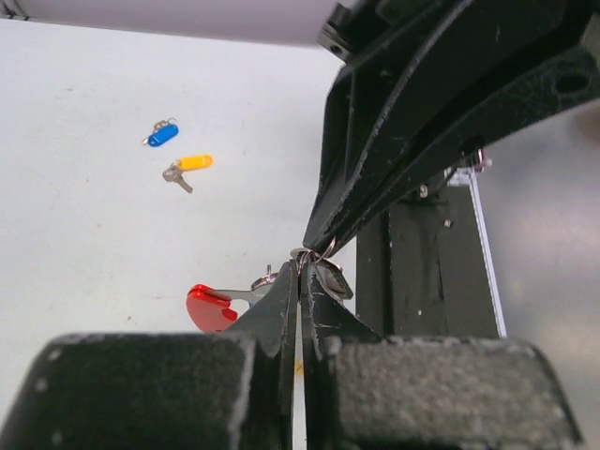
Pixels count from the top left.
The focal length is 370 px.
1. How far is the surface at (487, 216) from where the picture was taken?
About 490 mm
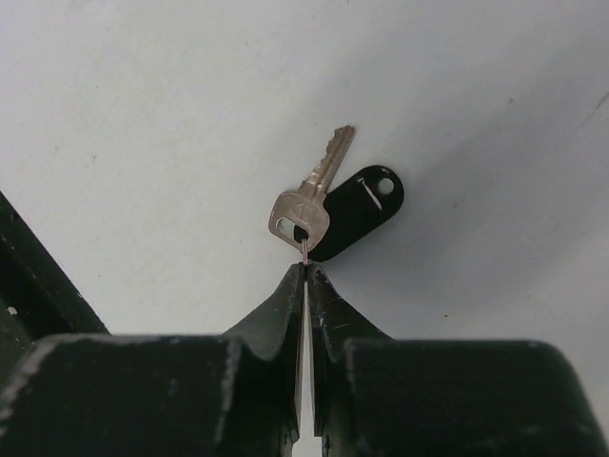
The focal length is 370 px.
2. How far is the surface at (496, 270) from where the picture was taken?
About 138 mm
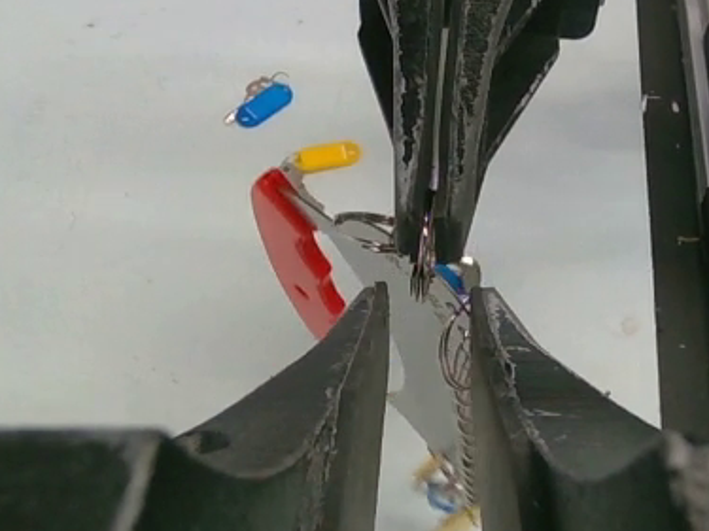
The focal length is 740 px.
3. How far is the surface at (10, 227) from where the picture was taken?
About 538 mm
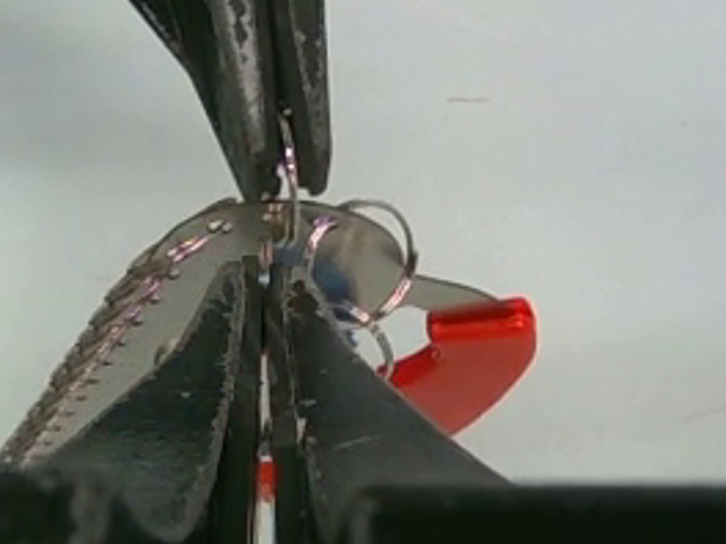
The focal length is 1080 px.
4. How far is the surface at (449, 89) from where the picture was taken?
About 625 mm
